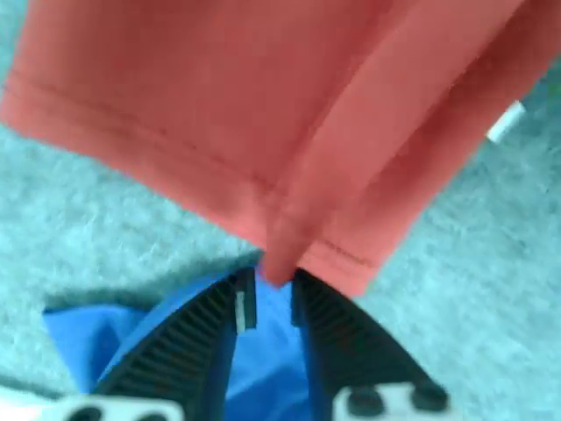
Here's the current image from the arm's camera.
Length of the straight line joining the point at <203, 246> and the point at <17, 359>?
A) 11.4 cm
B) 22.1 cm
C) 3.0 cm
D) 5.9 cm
A
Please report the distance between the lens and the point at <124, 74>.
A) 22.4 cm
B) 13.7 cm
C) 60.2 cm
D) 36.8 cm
B
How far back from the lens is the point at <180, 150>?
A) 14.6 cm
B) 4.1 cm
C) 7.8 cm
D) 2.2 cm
A
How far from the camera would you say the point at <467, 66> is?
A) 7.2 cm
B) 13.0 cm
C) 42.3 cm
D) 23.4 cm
B
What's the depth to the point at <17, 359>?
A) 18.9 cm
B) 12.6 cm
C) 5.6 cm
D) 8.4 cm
A
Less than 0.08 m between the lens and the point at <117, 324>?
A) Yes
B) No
B
